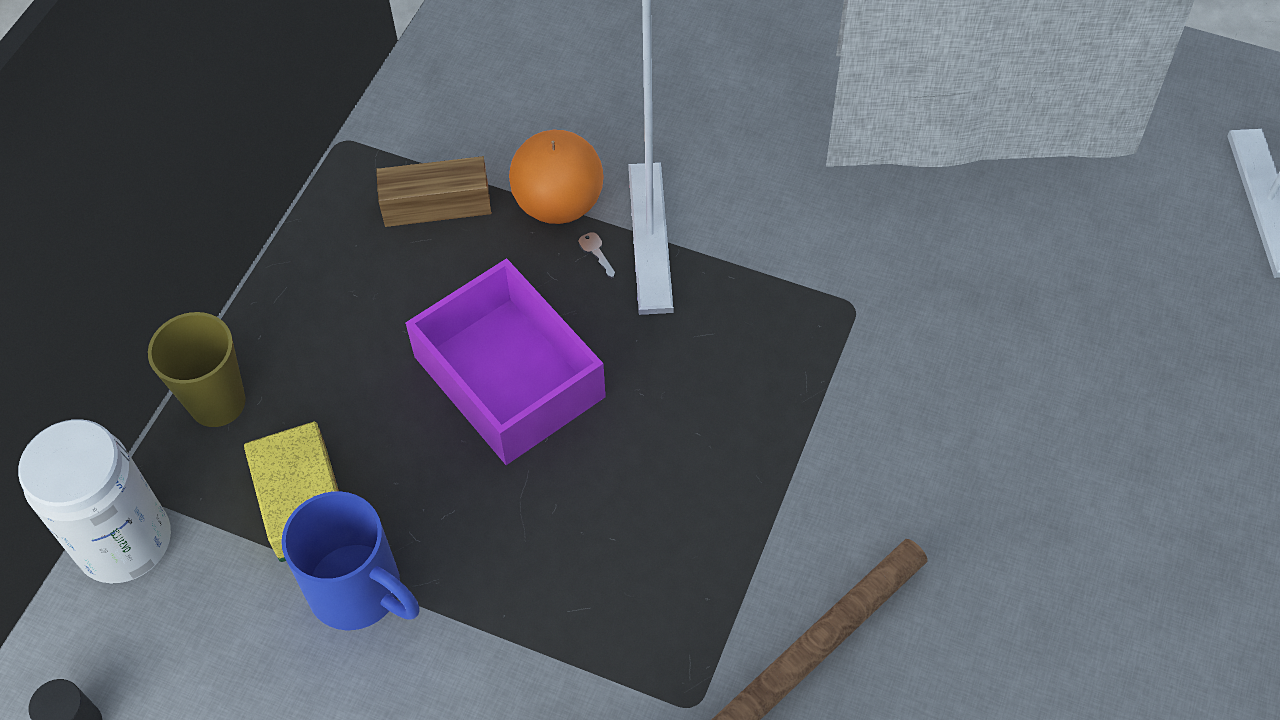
closer to camera: the jar located at (94,500) or the key located at (595,250)? Answer: jar
closer to camera: the sponge located at (288,475) or the spot at (34,173)? Answer: sponge located at (288,475)
closer to camera: the spot at (1255,49) or the spot at (586,527)? Answer: spot at (586,527)
How far off is the bin located at (507,360) from whoever took this picture in cm? Digits only. Answer: 132
Range to the spot at (455,203) in cm? Digits only. Answer: 139
What depth would a depth sensor at the camera report for the spot at (984,505) in cm? Digits only. Answer: 125
